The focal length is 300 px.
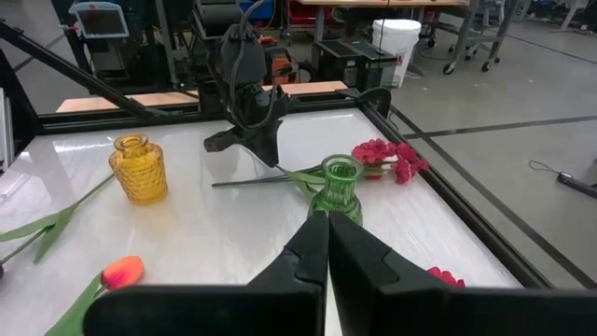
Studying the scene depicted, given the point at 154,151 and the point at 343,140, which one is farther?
the point at 343,140

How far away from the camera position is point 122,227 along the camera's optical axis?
429 mm

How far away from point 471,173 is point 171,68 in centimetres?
251.1

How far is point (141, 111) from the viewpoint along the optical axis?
0.636 meters

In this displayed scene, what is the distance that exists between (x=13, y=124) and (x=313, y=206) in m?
0.602

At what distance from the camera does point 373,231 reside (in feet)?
1.450

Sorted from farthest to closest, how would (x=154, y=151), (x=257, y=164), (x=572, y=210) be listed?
(x=572, y=210)
(x=257, y=164)
(x=154, y=151)

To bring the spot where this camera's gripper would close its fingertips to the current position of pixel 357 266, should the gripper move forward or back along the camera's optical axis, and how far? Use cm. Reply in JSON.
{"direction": "back", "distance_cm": 4.1}

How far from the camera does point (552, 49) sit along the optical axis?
447.4 centimetres

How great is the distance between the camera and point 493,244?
0.418 metres

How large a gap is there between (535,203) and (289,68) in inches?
70.03

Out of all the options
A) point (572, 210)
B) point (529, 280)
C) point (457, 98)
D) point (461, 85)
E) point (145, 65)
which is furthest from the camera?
point (461, 85)

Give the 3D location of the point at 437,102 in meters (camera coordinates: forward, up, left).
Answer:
(2.881, 0.648, -1.329)

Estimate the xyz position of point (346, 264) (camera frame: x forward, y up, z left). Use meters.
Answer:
(0.077, -0.024, -0.012)

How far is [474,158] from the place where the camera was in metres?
2.140

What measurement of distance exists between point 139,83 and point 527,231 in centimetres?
300.9

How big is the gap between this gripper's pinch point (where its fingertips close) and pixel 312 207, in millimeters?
279

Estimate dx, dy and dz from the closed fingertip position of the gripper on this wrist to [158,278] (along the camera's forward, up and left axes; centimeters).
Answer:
(25.9, -11.6, 18.6)

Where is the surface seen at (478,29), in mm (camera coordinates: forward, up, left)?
(3641, 1715, -2181)

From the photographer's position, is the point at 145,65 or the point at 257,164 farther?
the point at 145,65

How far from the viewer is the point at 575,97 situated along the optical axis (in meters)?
3.081

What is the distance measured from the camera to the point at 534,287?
368 mm

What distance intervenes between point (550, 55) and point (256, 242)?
5.523 meters

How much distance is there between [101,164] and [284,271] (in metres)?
0.598

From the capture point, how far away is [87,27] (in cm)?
210.2

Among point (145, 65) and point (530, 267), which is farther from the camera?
point (145, 65)

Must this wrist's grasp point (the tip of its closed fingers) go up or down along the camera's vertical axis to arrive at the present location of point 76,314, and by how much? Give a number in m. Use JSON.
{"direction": "down", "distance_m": 0.133}
